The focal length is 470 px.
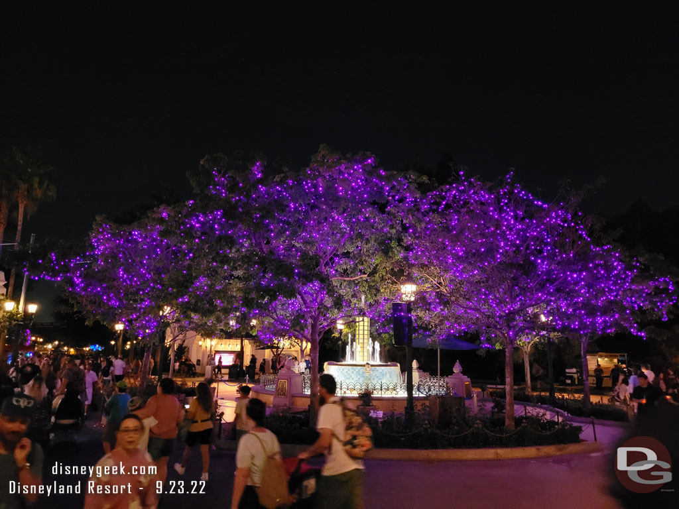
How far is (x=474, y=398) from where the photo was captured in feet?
61.3

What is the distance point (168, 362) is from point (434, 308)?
32.6 m

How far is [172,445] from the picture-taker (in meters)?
7.00

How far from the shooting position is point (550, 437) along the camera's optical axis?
38.8ft

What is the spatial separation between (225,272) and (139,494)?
37.3ft

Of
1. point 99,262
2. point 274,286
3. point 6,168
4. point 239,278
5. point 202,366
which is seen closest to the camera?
point 274,286

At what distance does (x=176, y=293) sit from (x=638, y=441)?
14126mm

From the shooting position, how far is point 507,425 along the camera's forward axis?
12742 millimetres

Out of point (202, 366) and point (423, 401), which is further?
point (202, 366)

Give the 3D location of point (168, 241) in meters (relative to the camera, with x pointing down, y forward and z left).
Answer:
(-0.58, 21.33, 7.72)

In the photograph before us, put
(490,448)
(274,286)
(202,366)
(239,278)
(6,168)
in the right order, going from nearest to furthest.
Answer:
(490,448) < (274,286) < (239,278) < (6,168) < (202,366)

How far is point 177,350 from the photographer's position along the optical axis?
136 ft

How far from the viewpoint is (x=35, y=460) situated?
4027 mm

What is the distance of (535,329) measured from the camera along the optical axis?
15.0 m

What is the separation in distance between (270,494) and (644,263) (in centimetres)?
2142

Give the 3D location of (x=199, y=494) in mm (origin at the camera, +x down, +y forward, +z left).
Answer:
(3833, 7520, 2236)

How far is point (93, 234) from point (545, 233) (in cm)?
1891

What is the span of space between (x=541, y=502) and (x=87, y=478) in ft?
25.5

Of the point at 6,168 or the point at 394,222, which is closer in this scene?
the point at 394,222

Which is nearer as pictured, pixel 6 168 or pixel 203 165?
pixel 203 165

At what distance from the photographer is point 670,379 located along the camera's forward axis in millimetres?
10734

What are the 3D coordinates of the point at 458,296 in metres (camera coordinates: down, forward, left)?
(1.28, 14.30, -3.61)

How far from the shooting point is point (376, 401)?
17719mm
